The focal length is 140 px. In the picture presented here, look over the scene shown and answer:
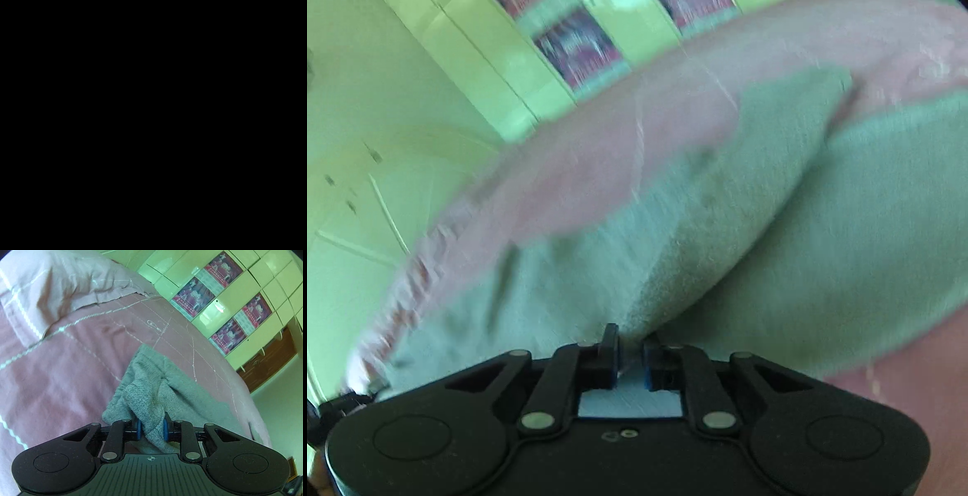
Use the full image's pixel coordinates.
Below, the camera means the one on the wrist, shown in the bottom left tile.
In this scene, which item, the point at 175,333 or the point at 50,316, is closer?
the point at 50,316

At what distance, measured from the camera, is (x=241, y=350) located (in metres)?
1.79

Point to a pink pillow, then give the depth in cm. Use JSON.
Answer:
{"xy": [62, 282], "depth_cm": 16.0}

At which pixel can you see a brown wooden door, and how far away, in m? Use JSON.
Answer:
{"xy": [270, 363], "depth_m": 2.123}

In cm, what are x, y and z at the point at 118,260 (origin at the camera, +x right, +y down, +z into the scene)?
(-26.0, -96.2, 81.4)

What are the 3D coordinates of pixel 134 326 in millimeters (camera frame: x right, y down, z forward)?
(-39, -127, 316)

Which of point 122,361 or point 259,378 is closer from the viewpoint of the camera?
point 122,361

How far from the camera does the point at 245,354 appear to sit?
1808 mm

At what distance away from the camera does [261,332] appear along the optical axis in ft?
5.07

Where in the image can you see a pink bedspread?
[62, 371]

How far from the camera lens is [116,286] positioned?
40.8 cm

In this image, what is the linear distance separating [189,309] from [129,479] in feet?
6.28

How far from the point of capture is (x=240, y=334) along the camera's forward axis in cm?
166.5

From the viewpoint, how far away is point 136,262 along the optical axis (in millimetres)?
1112

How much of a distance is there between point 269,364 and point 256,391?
0.71 metres

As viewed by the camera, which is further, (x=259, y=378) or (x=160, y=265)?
(x=259, y=378)

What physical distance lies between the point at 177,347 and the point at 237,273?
1.81 m

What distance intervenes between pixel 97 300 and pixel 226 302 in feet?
5.97

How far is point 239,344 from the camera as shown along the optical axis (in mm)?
1749

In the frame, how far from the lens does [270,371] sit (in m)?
2.22
